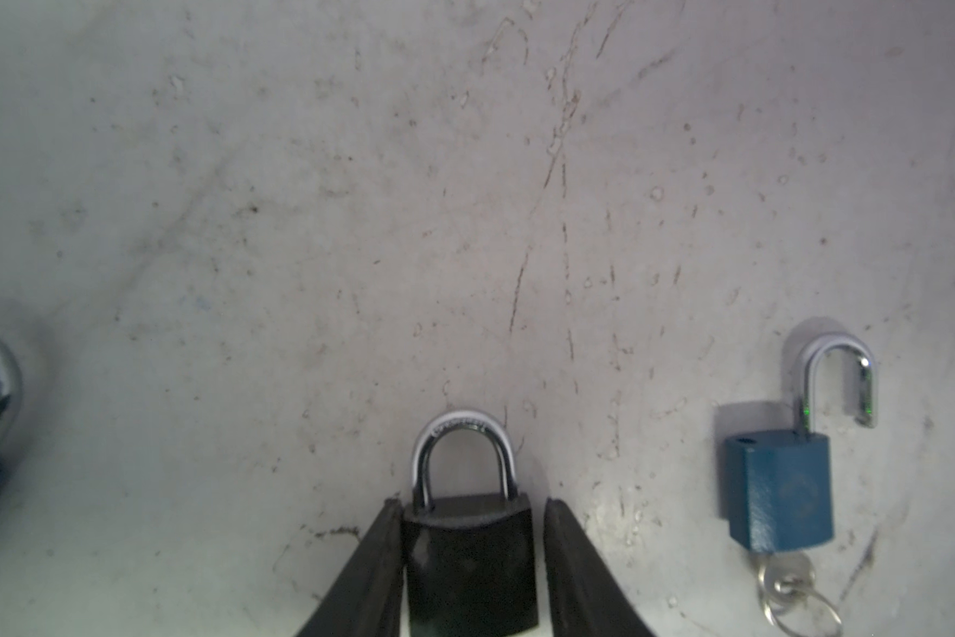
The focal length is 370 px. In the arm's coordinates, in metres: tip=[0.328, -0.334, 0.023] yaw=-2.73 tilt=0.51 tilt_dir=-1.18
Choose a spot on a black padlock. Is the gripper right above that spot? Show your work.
Black padlock: pixel (470, 562)
Spot straight below the gripper: (476, 526)
Error right in the image ≈ -0.002 m
Error up in the image ≈ -0.002 m
Image right, in the arm's axes = (cos(yaw), sin(yaw)) = (cos(-2.73), sin(-2.73)) = (-0.916, -0.400)
Image up, in the arm's axes = (-sin(yaw), cos(yaw)) = (0.400, -0.916)
Move = error right * image right + error up * image up = -0.002 * (-0.916, -0.400) + (-0.002) * (0.400, -0.916) = (0.001, 0.003) m
New position = tip + move = (0.328, -0.334) + (0.001, 0.003) = (0.329, -0.331) m
Length of the move = sqrt(0.001^2 + 0.003^2) = 0.003 m
Lined up (within 0.02 m)? 0.003 < 0.02, so yes
